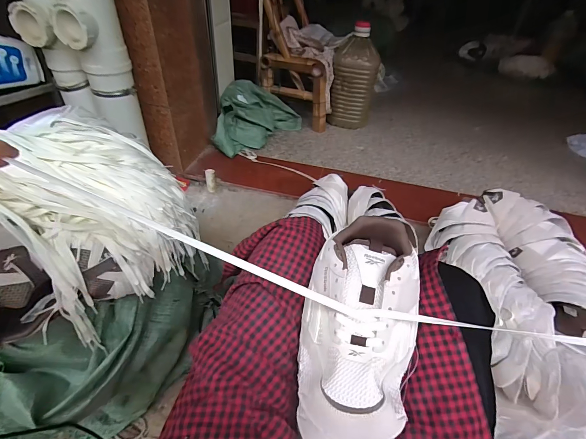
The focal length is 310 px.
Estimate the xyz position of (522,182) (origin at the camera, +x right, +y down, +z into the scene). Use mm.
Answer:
(862, -139, 1183)

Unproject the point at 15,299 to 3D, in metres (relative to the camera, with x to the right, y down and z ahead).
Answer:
(-0.314, 0.091, 0.356)

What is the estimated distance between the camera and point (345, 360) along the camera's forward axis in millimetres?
310

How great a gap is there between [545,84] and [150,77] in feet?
7.406

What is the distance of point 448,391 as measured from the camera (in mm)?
326

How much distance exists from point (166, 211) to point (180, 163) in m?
0.677

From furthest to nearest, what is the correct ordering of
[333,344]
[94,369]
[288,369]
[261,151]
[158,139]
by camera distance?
1. [261,151]
2. [158,139]
3. [94,369]
4. [288,369]
5. [333,344]

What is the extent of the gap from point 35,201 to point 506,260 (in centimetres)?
94.0

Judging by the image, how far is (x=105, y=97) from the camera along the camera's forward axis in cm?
84.3

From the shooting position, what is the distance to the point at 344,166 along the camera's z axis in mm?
1197

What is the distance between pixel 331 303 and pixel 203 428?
18.3 cm

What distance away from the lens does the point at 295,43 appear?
4.270ft

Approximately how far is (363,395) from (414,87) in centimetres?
199.8

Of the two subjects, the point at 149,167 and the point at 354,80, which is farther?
the point at 354,80

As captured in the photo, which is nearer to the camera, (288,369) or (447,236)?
(288,369)

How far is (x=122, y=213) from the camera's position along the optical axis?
0.429 metres

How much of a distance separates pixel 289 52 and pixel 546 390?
1.336 meters

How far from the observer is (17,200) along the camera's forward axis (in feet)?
1.365

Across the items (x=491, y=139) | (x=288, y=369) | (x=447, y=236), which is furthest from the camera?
(x=491, y=139)

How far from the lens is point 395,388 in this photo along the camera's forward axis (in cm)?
32.2

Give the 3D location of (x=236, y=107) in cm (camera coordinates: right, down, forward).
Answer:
(-21.9, -43.1, 121.2)

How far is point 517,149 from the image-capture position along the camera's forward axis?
1.382 metres

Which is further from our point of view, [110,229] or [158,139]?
[158,139]
